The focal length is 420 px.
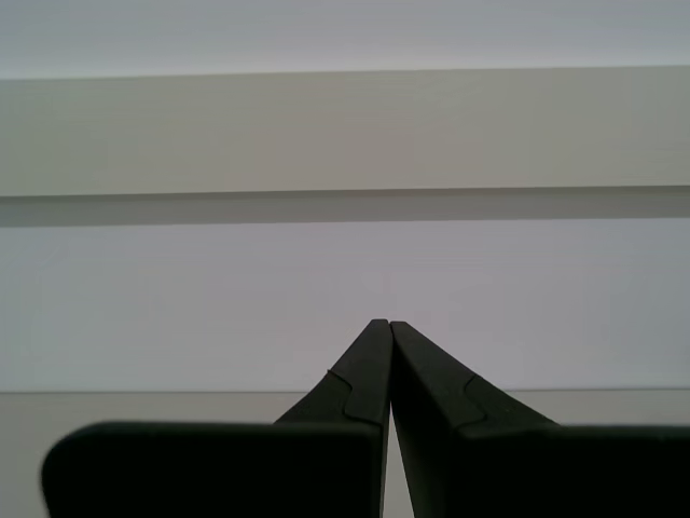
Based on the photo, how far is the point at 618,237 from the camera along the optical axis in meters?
0.448

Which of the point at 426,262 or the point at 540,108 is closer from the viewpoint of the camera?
the point at 540,108

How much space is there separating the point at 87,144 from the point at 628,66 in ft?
1.655

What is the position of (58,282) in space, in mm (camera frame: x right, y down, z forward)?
(-332, 24, 467)

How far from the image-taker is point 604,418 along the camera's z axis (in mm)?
446

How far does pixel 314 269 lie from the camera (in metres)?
0.463

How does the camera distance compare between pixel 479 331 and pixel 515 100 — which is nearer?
pixel 515 100

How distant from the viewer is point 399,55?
0.392m

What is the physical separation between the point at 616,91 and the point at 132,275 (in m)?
0.524

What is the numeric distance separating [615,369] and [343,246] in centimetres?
35.6

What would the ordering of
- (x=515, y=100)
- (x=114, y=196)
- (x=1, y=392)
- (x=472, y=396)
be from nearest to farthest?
(x=472, y=396) → (x=515, y=100) → (x=114, y=196) → (x=1, y=392)

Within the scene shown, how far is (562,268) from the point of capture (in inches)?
18.06

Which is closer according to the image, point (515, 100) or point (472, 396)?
point (472, 396)

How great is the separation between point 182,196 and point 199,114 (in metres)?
0.094

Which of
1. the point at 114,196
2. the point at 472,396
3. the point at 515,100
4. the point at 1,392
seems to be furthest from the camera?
the point at 1,392

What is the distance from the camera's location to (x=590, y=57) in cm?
38.9

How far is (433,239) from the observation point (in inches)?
17.77

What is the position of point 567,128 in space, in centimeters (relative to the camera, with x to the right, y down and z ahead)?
(20.2, -12.4, 38.8)

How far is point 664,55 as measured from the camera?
38.8 cm

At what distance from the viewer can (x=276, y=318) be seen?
480 mm

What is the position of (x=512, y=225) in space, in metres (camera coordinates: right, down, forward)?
(0.172, -0.038, 0.446)

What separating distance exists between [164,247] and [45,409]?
0.263 meters

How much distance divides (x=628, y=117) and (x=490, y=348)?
0.274 meters
